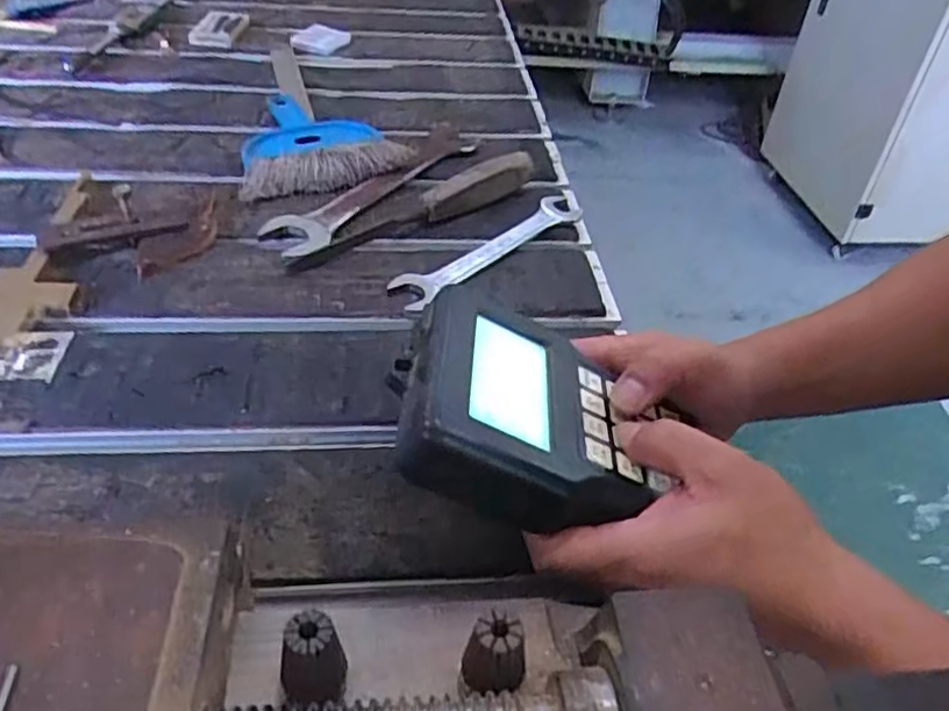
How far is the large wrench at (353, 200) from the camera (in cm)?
62.5
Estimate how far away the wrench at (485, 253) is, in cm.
55.4
